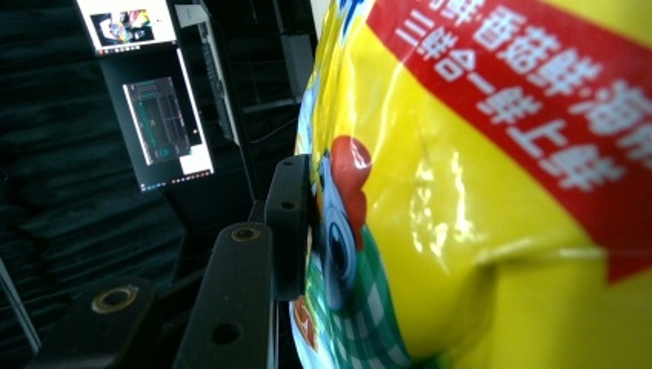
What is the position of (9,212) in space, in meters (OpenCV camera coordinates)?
(-1.790, 0.160, 1.877)

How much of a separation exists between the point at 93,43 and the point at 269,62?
2.709ft

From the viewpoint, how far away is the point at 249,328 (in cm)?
5.5

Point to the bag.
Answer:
(479, 202)

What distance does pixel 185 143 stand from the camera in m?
1.629

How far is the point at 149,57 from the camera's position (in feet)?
4.949

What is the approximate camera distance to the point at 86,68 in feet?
5.962

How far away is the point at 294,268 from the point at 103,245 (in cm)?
239.9

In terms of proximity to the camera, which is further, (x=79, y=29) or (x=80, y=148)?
(x=80, y=148)

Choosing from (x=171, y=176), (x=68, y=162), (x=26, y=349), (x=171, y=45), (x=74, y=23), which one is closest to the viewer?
(x=171, y=45)

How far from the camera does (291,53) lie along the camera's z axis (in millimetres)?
1601

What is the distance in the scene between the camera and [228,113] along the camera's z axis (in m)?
1.424

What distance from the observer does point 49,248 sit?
1.967 metres

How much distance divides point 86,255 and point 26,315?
0.483 meters

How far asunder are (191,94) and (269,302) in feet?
5.618

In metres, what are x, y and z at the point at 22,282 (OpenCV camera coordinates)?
(-1.803, 0.579, 1.969)

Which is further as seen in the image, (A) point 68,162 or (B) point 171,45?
(A) point 68,162

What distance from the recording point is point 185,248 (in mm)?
1964
